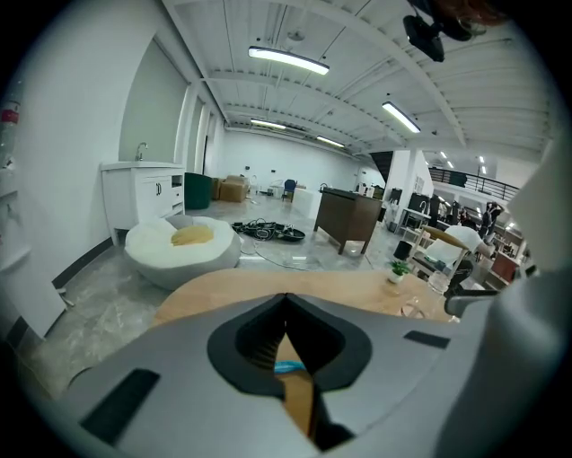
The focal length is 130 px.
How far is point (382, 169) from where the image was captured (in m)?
4.403

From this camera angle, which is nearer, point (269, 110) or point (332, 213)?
point (332, 213)

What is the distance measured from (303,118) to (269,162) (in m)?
1.967

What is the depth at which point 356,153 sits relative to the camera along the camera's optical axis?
15.508 ft

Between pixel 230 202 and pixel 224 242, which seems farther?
pixel 230 202

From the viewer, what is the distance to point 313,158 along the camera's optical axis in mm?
4802

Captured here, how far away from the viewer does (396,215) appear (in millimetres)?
3388

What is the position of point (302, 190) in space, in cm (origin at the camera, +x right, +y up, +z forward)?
(43.3, 102.2, 351.4)

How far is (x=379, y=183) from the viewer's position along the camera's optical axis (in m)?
5.158

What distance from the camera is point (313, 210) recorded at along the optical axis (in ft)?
9.878

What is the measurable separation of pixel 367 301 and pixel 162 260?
967 mm

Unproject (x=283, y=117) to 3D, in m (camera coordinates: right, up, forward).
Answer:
(-0.072, 3.553, 3.550)

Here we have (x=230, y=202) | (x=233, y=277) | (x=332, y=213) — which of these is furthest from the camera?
(x=230, y=202)

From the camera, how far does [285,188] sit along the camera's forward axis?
4775 millimetres

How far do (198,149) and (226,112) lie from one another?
172.4 cm

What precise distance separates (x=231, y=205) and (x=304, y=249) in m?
2.205

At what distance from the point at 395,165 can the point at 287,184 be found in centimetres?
383.1

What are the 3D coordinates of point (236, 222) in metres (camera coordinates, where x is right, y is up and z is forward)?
(-0.704, 0.096, 1.853)

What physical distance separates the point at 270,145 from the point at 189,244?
4959 millimetres

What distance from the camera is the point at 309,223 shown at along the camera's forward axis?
269.0cm

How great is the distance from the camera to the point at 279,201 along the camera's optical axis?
4.503m

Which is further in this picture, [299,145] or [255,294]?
[299,145]

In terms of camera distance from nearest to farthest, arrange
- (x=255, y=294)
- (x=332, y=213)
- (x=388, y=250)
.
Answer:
1. (x=255, y=294)
2. (x=332, y=213)
3. (x=388, y=250)
